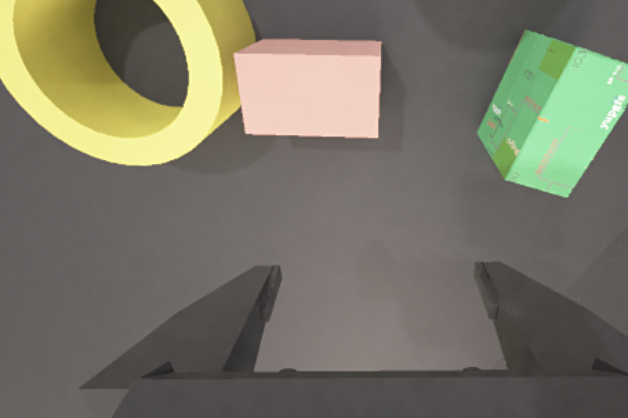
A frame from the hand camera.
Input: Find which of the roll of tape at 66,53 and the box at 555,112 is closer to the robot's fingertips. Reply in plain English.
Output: It's the box.
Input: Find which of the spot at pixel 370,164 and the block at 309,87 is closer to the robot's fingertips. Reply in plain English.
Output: It's the block at 309,87.
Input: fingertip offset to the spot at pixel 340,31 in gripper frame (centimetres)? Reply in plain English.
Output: About 1.9 centimeters to the left, 6.8 centimeters up and 10.8 centimeters forward.
